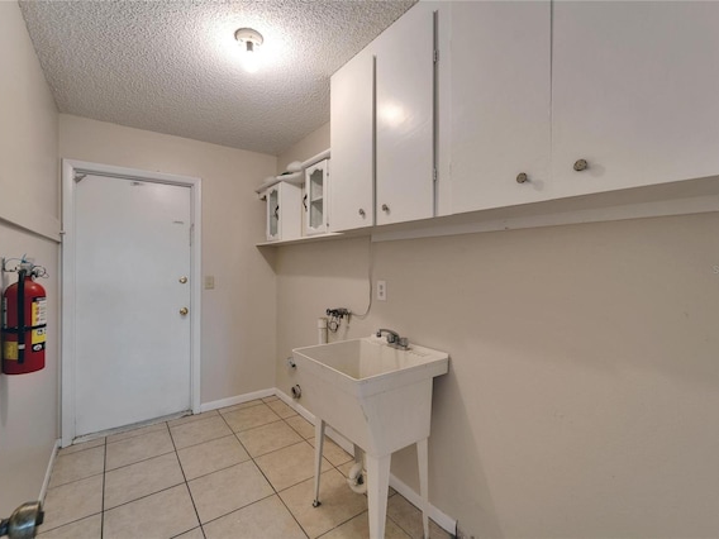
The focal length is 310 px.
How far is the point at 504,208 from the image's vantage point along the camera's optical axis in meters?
1.12

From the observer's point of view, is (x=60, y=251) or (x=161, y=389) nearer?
(x=60, y=251)

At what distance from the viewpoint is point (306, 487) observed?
1.89 metres

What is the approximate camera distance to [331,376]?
1421 millimetres

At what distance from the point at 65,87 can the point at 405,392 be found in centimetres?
276

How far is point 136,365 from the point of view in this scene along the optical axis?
2.60 metres

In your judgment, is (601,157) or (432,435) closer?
(601,157)

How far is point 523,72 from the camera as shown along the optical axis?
101 centimetres

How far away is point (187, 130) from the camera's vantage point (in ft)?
8.60

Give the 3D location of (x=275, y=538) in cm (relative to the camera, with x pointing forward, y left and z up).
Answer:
(154, 41, -132)

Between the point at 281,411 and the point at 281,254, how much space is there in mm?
1497

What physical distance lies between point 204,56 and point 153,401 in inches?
105

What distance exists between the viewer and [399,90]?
1.42m

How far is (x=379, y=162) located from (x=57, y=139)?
2.45 meters

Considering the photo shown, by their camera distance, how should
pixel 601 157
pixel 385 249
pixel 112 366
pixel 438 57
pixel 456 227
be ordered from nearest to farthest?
pixel 601 157 → pixel 438 57 → pixel 456 227 → pixel 385 249 → pixel 112 366

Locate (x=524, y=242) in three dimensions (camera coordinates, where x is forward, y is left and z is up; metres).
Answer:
(1.32, -0.68, 0.11)

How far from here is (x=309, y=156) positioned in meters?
2.71

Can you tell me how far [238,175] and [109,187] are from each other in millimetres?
1032

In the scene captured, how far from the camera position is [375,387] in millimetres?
1321

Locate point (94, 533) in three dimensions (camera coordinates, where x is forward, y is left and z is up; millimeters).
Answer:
(1556, 1337, -1331)

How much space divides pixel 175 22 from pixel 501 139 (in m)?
1.56

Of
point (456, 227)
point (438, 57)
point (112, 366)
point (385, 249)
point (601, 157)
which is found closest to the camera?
point (601, 157)

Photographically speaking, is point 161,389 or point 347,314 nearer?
point 347,314
